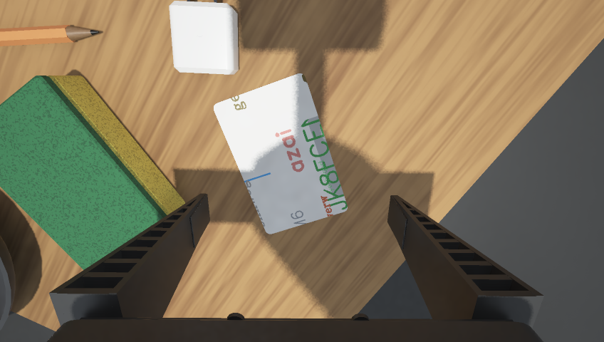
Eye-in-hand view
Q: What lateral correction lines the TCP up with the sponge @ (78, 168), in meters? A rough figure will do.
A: Should be 0.11 m to the left.
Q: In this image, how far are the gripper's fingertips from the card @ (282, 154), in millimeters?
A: About 33 mm from the card @ (282, 154).
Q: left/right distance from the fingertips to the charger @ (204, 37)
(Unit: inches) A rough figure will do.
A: Looks like 2 in to the left.
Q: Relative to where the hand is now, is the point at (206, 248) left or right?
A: Left, I think.
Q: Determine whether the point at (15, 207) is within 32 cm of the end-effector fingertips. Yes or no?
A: Yes.
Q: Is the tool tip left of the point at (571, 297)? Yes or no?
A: Yes.
